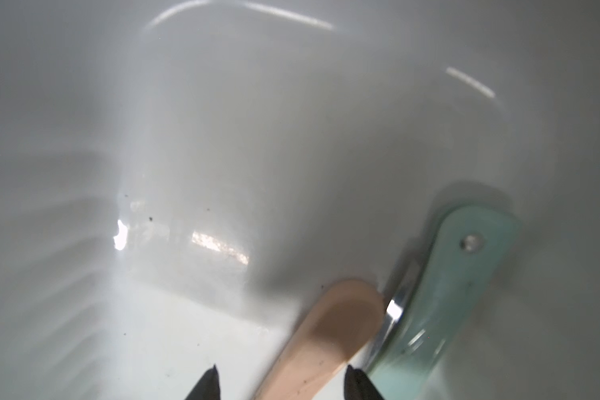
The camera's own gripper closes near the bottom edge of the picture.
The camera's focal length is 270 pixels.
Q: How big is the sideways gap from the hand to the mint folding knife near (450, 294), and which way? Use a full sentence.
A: In the left-right direction, the mint folding knife near (450, 294) is displaced from the claw by 53 mm to the right.
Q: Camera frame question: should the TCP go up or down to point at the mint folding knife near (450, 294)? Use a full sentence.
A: From the wrist cam's viewpoint, getting the tool on the mint folding knife near (450, 294) means going up.
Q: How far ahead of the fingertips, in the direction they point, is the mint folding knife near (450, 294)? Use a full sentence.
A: To be level with the mint folding knife near (450, 294), the gripper must still advance 9 mm.
